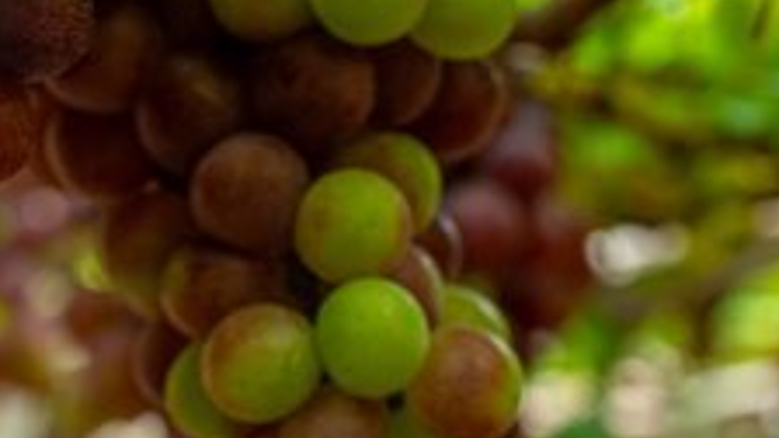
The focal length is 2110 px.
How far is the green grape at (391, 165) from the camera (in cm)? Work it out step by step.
Endpoints: (344, 146), (438, 213)
Real size ~ 3.2 cm
Size in pixels = sqrt((438 - 344)**2 + (213 - 146)**2) = 115 px
Distance from the camera = focal length * real size / size in pixels = 2110 * 3.2 / 115 = 58.7 cm
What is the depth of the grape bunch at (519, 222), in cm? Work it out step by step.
Endpoints: (519, 99), (529, 347)
Real size ~ 11.8 cm
Size in pixels = sqrt((529 - 519)**2 + (347 - 99)**2) = 248 px
Distance from the camera = focal length * real size / size in pixels = 2110 * 11.8 / 248 = 100.4 cm
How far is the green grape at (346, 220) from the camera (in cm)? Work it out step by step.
Endpoints: (293, 228), (413, 228)
Real size ~ 3.2 cm
Size in pixels = 413 - 293 = 120 px
Distance from the camera = focal length * real size / size in pixels = 2110 * 3.2 / 120 = 56.3 cm
